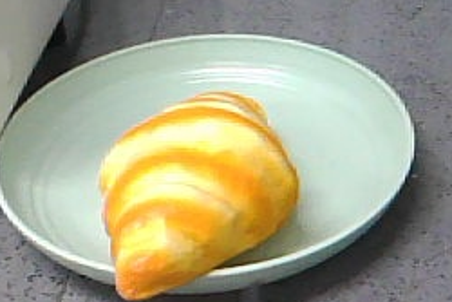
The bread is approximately 3.1 inches in width.
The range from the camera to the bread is 13.3 inches.
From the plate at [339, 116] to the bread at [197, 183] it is 5.4 inches.
